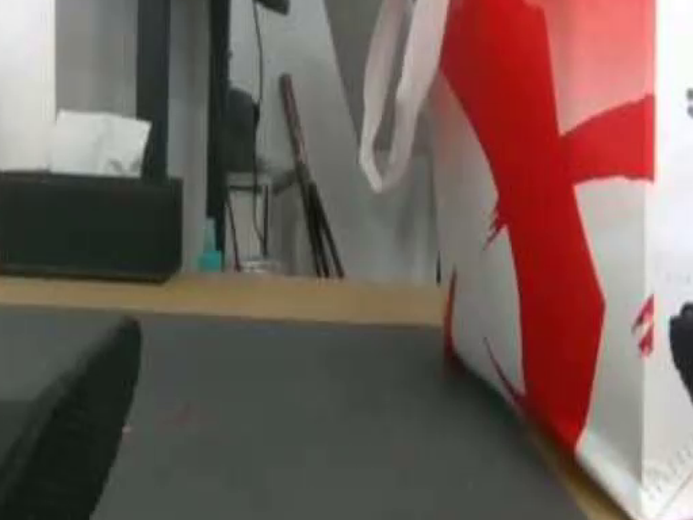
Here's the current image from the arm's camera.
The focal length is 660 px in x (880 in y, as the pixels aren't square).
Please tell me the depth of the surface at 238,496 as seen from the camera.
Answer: 0.341 metres.
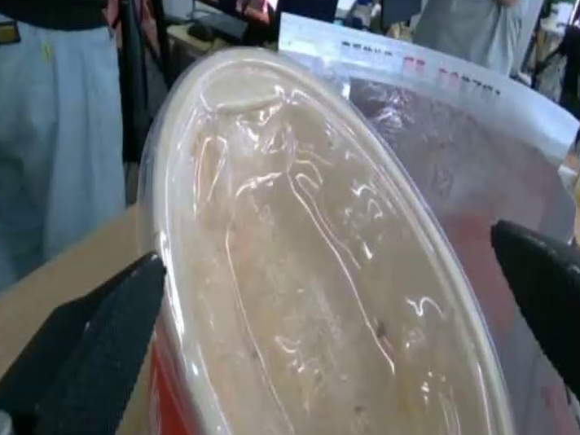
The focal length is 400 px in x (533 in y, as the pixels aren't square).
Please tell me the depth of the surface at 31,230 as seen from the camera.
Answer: 0.995 metres.
